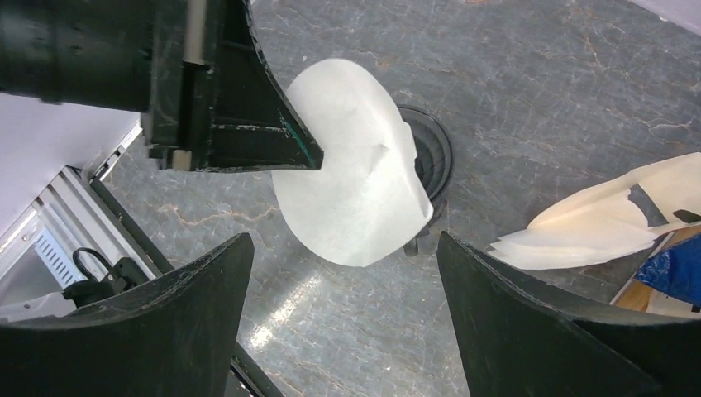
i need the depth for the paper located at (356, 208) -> Roughly 21.5 cm.
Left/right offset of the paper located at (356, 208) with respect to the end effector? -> 0.7 cm to the right.
